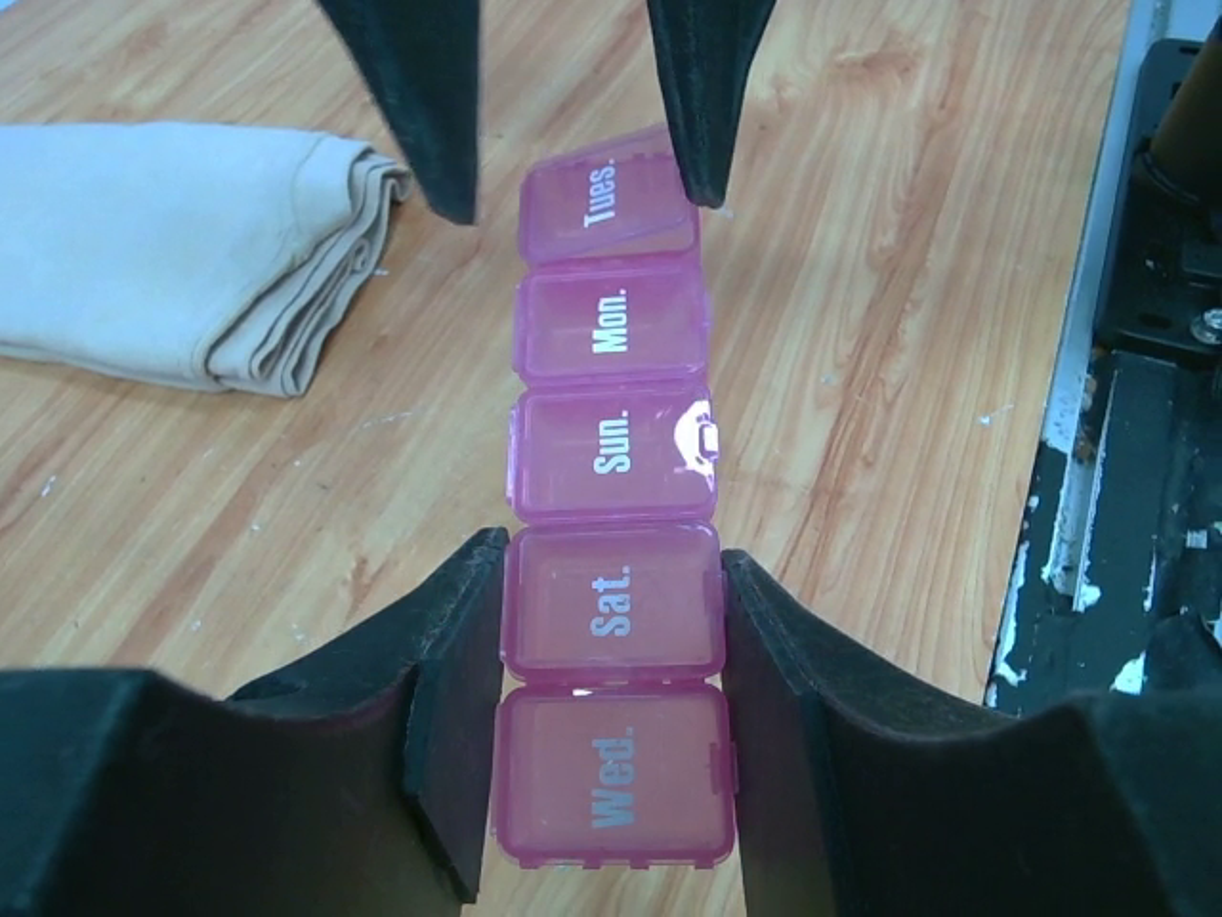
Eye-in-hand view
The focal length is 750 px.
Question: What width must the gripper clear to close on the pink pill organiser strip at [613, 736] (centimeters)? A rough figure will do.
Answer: About 4 cm.

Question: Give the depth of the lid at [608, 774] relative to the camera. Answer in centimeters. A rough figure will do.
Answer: About 12 cm.

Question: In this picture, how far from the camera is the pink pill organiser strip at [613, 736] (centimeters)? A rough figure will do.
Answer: About 12 cm.

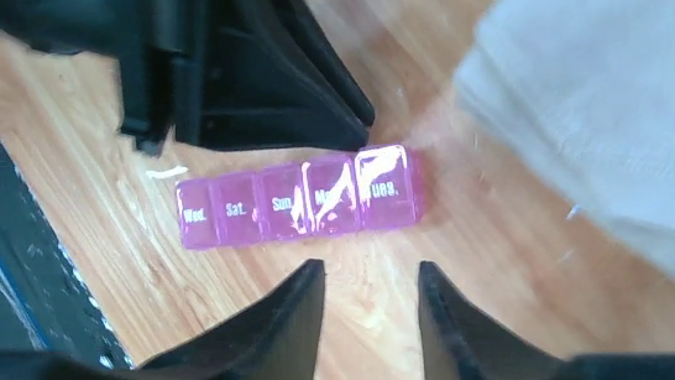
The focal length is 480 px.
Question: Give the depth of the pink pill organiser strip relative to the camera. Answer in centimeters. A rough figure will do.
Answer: About 24 cm.

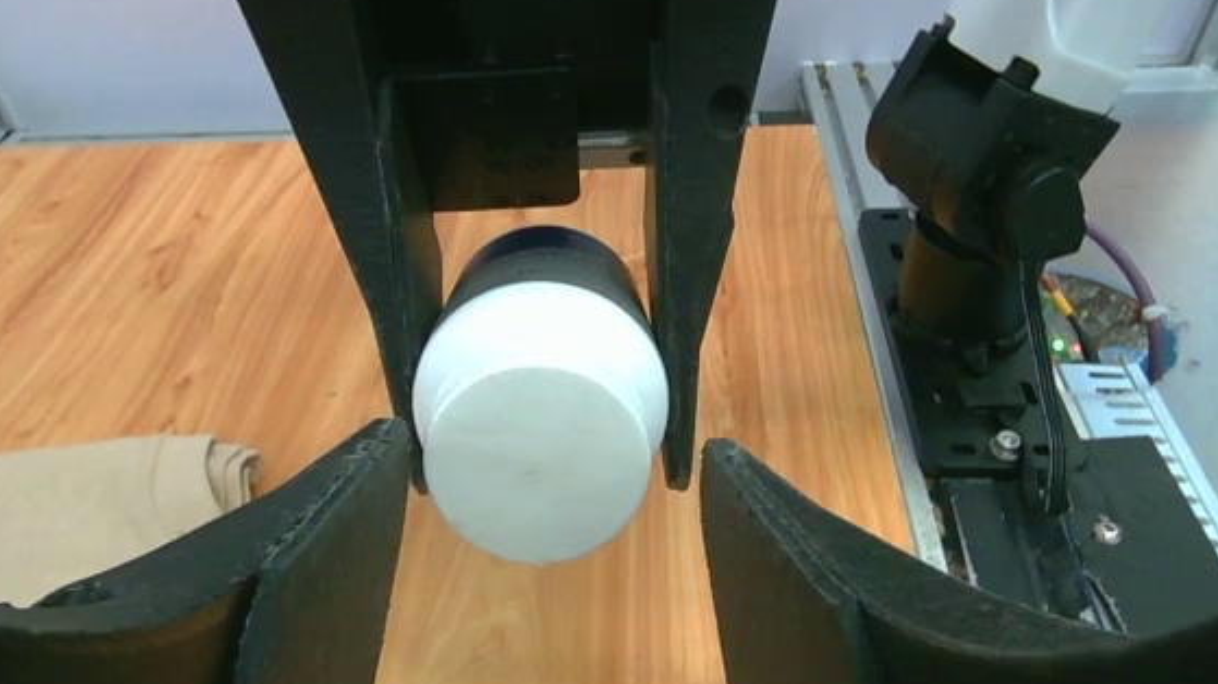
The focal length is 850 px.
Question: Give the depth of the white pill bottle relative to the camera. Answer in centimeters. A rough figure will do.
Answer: About 14 cm.

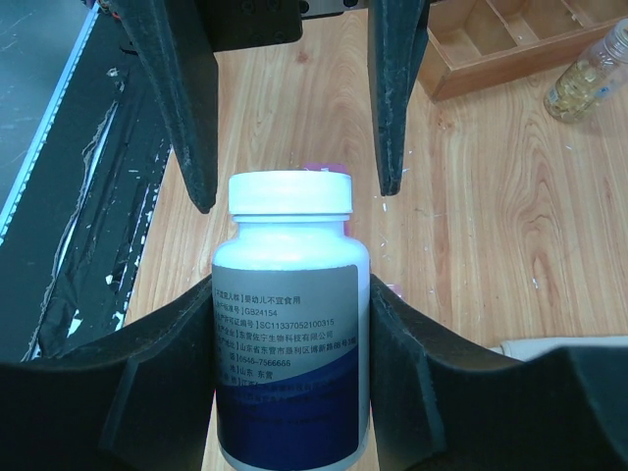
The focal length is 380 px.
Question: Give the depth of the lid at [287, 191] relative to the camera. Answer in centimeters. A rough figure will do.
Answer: About 10 cm.

